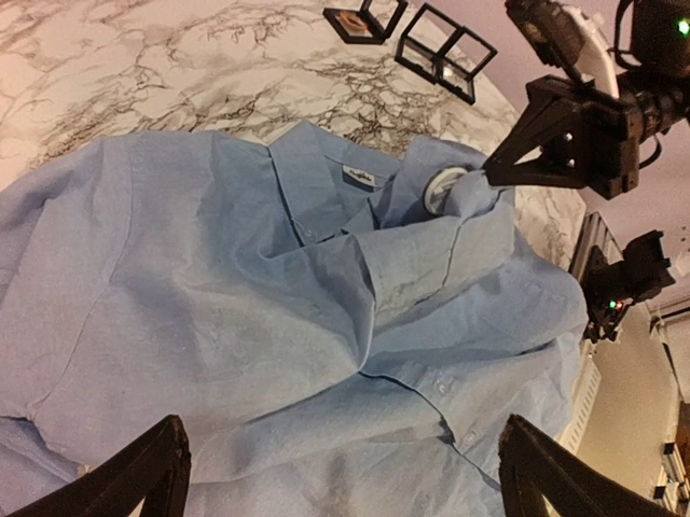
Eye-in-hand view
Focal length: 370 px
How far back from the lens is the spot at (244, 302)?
18.7 cm
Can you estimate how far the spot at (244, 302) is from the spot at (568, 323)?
33.7 cm
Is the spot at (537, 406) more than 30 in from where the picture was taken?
No
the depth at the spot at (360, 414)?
21.9 cm
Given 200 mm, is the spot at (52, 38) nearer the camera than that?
No
